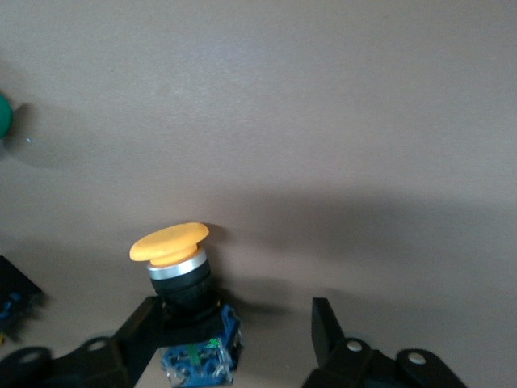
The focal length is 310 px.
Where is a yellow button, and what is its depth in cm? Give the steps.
Position in the image: (171, 246)
Edges: (131, 259), (207, 233)
Apparent span = sqrt((207 - 131)**2 + (259 - 233)**2) = 80 px
Physical span ~ 3.9 cm
Depth = focal length * physical span / apparent span = 310 * 3.9 / 80 = 15.1 cm
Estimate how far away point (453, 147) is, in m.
0.157
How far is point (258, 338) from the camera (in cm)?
17.8
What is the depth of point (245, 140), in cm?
16.4
